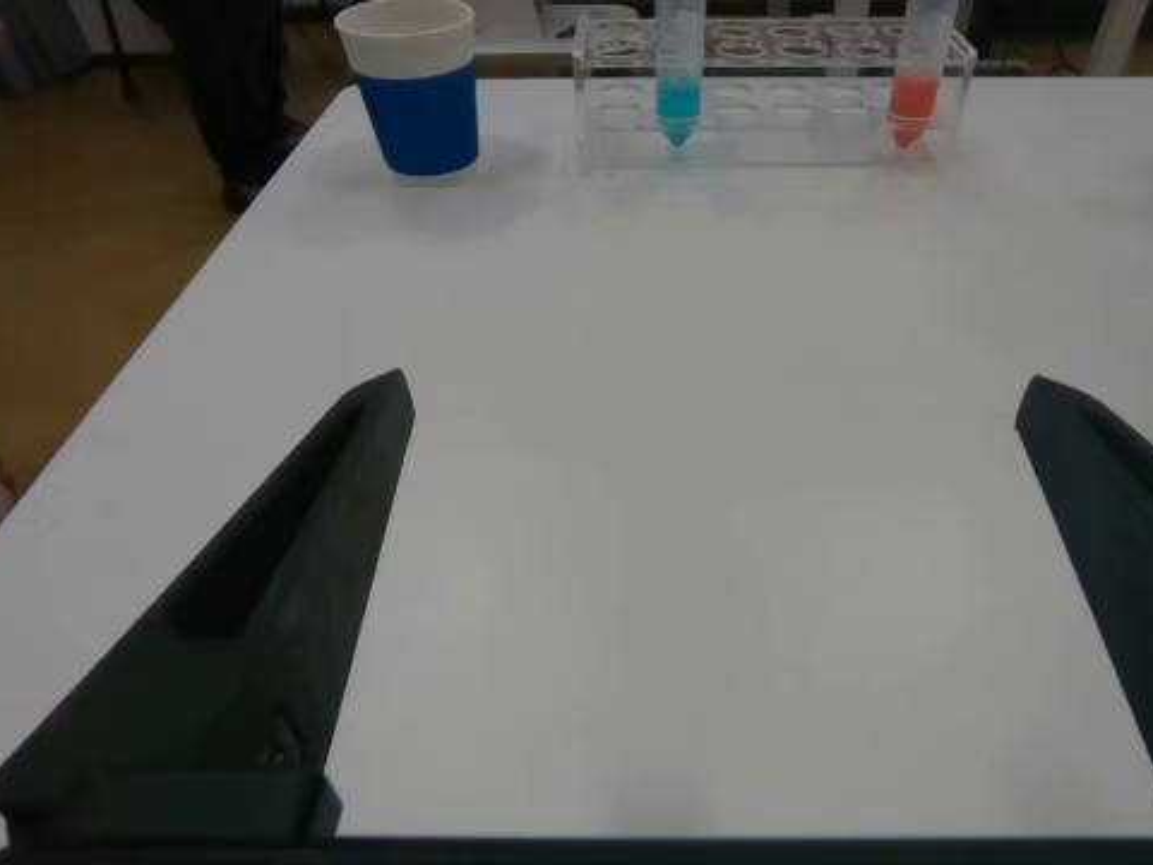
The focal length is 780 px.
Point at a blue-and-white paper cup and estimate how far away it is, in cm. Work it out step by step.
Location: (409, 37)
Edge pixels: (360, 89), (473, 87)
Size in pixels = √((473 - 360)² + (89 - 87)²) = 113 px
True size ≈ 6.3 cm
Depth = focal length · true size / size in pixels = 780 · 6.3 / 113 = 43.5 cm
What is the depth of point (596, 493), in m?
0.296
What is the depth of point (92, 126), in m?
2.333
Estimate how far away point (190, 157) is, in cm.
216.7
